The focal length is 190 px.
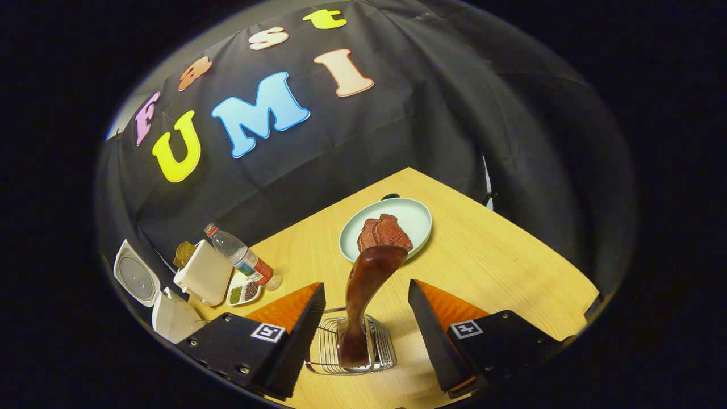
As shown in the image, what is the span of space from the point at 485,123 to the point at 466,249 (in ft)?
1.766

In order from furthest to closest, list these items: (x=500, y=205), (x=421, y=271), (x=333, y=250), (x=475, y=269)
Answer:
1. (x=500, y=205)
2. (x=333, y=250)
3. (x=421, y=271)
4. (x=475, y=269)

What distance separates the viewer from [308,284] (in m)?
0.354

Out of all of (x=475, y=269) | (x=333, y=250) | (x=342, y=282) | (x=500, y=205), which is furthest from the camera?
(x=500, y=205)

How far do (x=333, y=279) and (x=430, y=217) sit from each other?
0.237m

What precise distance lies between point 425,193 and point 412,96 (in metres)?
0.535

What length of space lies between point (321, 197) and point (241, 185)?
14.70 inches

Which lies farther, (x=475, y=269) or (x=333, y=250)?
(x=333, y=250)

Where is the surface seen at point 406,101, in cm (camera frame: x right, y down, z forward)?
(18.3, -51.7, 65.6)

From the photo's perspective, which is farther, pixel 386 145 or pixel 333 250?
pixel 386 145

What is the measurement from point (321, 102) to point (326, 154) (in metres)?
0.257

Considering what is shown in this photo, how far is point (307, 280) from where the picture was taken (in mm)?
367

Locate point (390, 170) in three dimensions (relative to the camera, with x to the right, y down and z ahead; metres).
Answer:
(0.112, -0.180, 0.775)

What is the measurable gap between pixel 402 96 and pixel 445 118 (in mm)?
216

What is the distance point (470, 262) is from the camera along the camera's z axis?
24.5 cm

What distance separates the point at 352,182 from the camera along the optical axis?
770 millimetres

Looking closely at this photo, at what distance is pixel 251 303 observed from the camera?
350 mm

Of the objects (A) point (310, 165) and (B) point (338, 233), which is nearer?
(B) point (338, 233)

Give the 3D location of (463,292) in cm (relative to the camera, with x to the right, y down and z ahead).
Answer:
(14.1, 13.8, 20.9)

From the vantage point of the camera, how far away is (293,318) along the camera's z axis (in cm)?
8.6

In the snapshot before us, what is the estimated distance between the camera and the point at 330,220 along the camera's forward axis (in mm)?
555

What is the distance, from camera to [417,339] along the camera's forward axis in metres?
0.175

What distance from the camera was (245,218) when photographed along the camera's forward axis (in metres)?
0.713
